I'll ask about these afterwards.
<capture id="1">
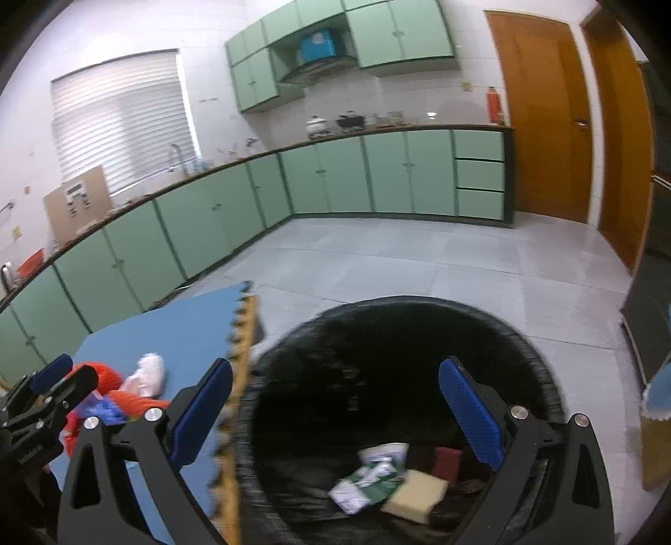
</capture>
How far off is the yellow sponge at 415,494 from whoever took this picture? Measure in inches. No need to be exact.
11 inches
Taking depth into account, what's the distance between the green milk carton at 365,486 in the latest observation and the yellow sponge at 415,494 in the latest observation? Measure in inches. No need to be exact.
3 inches
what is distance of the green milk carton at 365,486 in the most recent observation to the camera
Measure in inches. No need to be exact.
12 inches
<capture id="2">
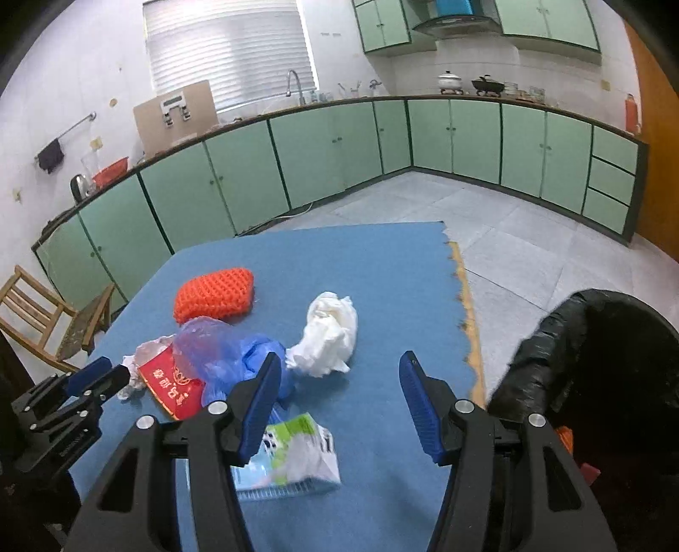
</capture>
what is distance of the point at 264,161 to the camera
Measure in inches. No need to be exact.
58 inches
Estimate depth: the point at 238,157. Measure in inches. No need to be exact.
53 inches
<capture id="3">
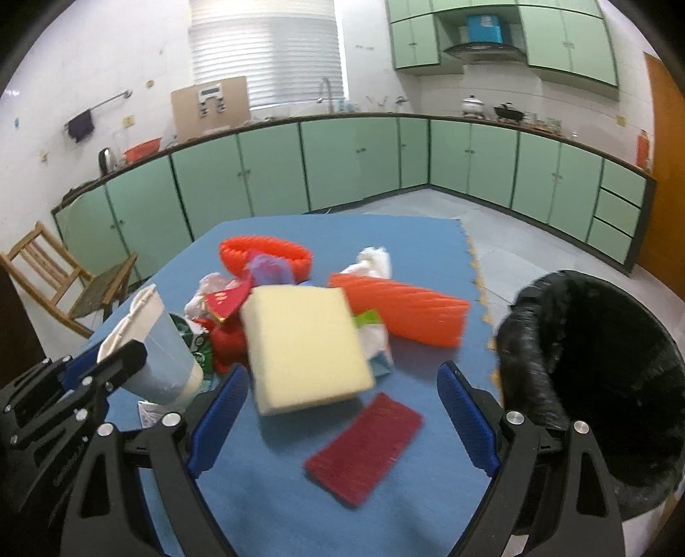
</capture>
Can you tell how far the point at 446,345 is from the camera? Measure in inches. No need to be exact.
9 inches
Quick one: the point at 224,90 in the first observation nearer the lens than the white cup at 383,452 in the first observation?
no
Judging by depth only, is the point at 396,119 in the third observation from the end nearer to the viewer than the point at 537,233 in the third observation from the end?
no
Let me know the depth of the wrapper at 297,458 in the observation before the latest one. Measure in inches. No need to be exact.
5 inches
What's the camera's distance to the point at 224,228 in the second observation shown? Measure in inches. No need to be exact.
59 inches
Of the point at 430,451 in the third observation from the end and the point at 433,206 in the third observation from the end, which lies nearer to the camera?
the point at 430,451 in the third observation from the end
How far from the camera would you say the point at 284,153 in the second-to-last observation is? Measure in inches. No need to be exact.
60 inches
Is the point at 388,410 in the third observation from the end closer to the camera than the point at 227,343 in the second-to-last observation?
no
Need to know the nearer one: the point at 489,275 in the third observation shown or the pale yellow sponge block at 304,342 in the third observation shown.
the pale yellow sponge block at 304,342 in the third observation shown
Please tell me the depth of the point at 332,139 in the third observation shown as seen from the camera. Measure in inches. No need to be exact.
65 inches
